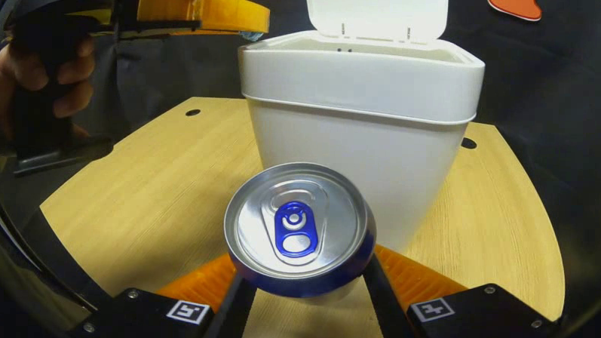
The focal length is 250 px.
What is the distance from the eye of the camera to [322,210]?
0.338ft

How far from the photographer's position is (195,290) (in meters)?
0.09

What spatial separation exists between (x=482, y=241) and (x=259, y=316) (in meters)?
0.33

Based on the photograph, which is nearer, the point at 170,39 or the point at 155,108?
the point at 170,39

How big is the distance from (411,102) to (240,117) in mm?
576

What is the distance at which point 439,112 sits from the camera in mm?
127

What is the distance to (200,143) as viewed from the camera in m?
0.55

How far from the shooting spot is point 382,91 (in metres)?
0.13

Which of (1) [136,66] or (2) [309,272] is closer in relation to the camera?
(2) [309,272]

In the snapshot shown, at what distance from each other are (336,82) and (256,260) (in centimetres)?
12.3

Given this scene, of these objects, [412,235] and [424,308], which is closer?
[424,308]

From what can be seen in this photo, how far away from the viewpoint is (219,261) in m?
0.12

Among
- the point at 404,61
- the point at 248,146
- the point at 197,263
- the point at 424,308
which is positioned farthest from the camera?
the point at 248,146

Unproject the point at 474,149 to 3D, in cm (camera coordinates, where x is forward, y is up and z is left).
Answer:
(43.6, 4.0, -38.9)

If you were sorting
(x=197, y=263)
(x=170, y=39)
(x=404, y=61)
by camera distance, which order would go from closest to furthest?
(x=404, y=61) → (x=197, y=263) → (x=170, y=39)

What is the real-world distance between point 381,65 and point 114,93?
92.8cm

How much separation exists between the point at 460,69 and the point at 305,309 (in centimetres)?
30.4

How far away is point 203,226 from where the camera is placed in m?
0.35

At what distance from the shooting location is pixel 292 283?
9.0 cm

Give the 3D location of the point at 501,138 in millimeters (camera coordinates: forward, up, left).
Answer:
(452, 71, -512)

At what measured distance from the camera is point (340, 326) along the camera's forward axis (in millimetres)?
221

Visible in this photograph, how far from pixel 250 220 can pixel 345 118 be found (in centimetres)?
10.2

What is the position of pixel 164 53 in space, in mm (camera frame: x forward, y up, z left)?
(644, 434, 481)
